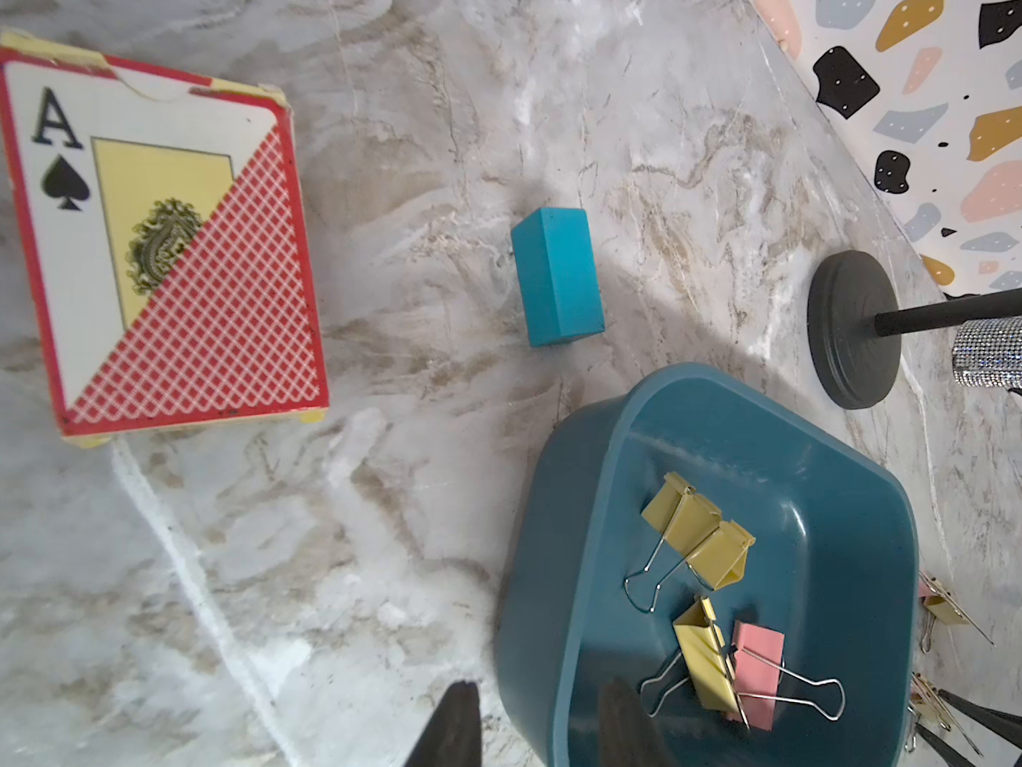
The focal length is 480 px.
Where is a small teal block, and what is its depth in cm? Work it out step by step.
Pixel: (558, 275)
Edges: (518, 281), (595, 268)
Span in pixels = √((595 - 518)² + (281 - 268)²) = 78 px
Physical span ≈ 3.4 cm
Depth = focal length × physical span / span in pixels = 480 × 3.4 / 78 = 20.9 cm
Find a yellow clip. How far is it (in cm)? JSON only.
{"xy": [937, 606], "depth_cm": 43.0}
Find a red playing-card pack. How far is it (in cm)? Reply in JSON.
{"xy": [161, 237], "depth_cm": 13.3}
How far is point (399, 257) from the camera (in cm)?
18.9
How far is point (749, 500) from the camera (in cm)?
29.4
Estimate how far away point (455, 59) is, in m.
0.205
